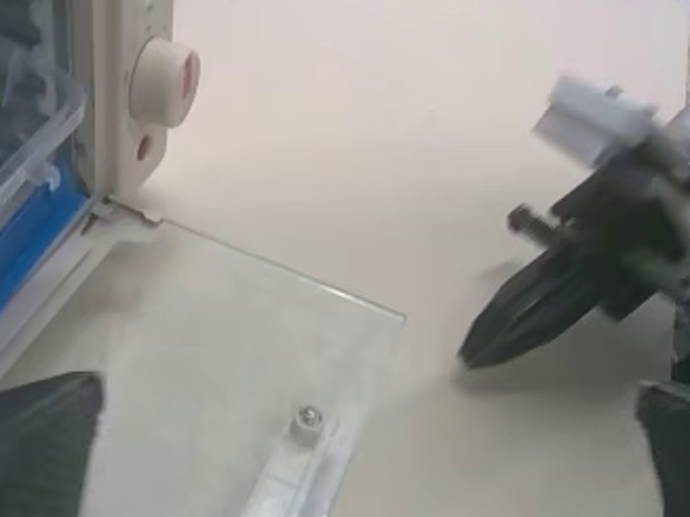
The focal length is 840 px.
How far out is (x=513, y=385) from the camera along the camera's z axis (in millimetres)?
364

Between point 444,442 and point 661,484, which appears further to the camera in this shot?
point 444,442

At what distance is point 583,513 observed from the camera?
0.32m

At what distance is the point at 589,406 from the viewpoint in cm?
36.2

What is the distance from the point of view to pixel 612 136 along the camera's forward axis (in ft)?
1.14

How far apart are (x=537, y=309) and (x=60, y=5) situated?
0.22 m

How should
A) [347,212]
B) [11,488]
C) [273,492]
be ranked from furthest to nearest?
[347,212]
[273,492]
[11,488]

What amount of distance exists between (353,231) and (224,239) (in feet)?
0.21

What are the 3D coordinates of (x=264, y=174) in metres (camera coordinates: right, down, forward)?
(-0.041, -0.043, 0.433)

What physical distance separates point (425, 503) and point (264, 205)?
0.568ft

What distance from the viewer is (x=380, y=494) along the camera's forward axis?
31.0 cm

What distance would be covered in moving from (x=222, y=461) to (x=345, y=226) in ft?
0.49

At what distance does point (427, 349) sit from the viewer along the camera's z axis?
37.0 cm

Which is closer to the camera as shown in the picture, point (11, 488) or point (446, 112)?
point (11, 488)

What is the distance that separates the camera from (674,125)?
14.21 inches

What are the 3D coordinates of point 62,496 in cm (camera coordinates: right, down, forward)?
(-3.0, 2.5, 8.4)

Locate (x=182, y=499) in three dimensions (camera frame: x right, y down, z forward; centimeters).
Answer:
(-5.9, 8.7, 29.3)

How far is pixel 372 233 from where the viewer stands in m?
0.42

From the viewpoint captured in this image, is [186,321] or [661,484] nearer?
[661,484]

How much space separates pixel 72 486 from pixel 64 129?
9.84 inches

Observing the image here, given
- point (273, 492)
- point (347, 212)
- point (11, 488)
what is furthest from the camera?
point (347, 212)

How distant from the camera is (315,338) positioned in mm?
361

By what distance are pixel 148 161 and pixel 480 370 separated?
0.18 metres
